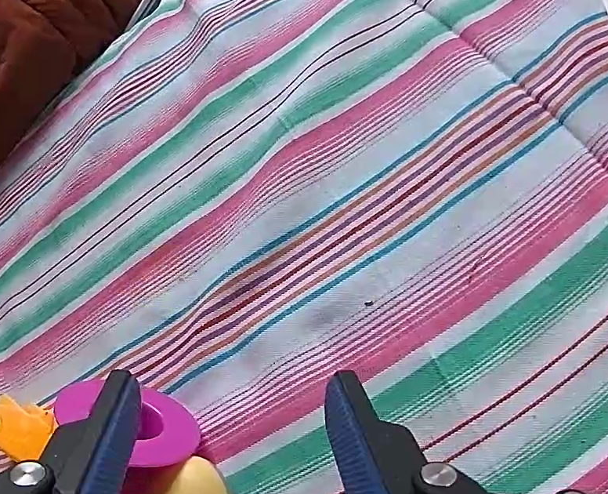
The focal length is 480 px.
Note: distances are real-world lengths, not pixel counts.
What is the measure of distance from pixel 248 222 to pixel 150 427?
9.8 centimetres

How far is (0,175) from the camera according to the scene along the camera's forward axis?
330 mm

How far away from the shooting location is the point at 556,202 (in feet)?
0.547

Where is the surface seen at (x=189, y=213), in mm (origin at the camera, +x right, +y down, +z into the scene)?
(-57, -17, 235)

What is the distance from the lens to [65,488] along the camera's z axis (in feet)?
0.222

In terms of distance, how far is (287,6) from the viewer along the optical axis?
275 mm

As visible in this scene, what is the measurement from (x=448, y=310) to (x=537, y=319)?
1.30 inches

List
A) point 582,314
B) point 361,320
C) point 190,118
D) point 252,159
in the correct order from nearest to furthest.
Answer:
point 582,314 < point 361,320 < point 252,159 < point 190,118

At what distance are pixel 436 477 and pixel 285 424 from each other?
0.330 feet

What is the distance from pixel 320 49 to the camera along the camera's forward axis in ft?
0.800

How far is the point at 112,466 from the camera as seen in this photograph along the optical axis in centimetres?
8.4

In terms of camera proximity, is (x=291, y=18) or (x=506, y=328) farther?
(x=291, y=18)

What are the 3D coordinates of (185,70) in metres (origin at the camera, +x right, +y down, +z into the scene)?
(-0.073, -0.113, 0.285)

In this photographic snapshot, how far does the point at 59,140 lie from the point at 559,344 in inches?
12.98

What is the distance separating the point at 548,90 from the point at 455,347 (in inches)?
4.69

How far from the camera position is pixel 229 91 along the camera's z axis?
0.852ft

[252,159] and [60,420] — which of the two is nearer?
[60,420]

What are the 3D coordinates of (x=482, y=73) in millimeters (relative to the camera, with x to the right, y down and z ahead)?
(84, -79, 201)

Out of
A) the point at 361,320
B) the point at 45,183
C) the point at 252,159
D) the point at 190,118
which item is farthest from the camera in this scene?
the point at 45,183

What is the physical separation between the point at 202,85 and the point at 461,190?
16.4 centimetres

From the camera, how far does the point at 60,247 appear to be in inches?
10.42

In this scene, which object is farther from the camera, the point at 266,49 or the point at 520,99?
the point at 266,49

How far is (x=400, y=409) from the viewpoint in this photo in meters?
0.159
